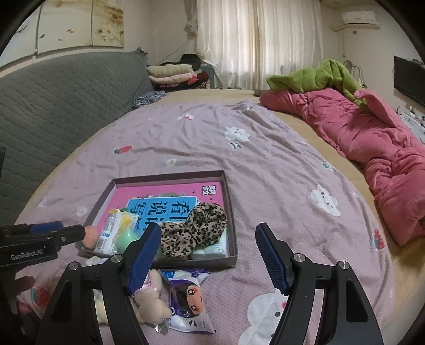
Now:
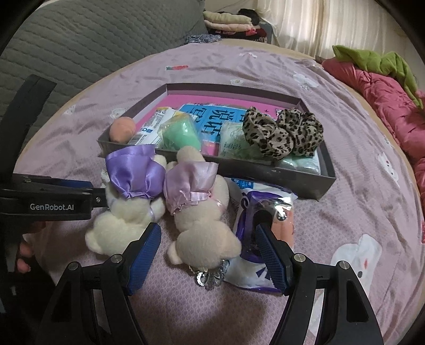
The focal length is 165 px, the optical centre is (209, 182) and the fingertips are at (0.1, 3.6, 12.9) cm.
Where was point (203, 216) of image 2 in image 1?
[148, 297]
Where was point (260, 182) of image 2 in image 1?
[182, 269]
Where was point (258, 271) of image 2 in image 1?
[189, 322]
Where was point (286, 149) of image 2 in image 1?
[189, 249]
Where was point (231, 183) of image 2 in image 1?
[161, 274]
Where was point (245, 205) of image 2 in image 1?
[171, 287]
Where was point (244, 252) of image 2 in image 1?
[178, 313]
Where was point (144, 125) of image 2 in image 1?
[103, 229]
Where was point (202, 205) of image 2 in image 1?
[145, 292]
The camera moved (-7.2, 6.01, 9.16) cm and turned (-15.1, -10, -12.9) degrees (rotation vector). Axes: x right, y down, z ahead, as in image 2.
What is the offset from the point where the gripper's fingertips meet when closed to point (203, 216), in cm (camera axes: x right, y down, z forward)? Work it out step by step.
Match in image 1: (148, 297)
Lens distortion: too large to triangulate
Estimated depth ≈ 12.7 cm
Right of the camera = (x − centre x) × depth / focal length = (203 − 209) × 12.7 / 165 = -0.5 cm
Down from the camera = (y − centre y) × depth / focal length = (216 − 182) × 12.7 / 165 = 2.6 cm
From the fingertips = (right, down, depth) − fingertips = (-0.5, 2.6, 12.7) − (0.1, 3.6, 12.9) = (-0.6, -1.0, -0.2) cm
Is that point where the fingertips would close? yes
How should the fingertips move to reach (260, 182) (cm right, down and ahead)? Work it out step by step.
Match in image 1: (182, 269)
Lens distortion: too large to triangulate
Estimated depth ≈ 15.6 cm
Right of the camera ≈ 5.0 cm
Down from the camera ≈ 0.0 cm
From the fingertips = (right, down, depth) − fingertips = (5.0, 0.0, 15.6) − (0.1, 3.6, 12.9) = (4.9, -3.6, 2.7) cm
Is that point where the fingertips would close? no
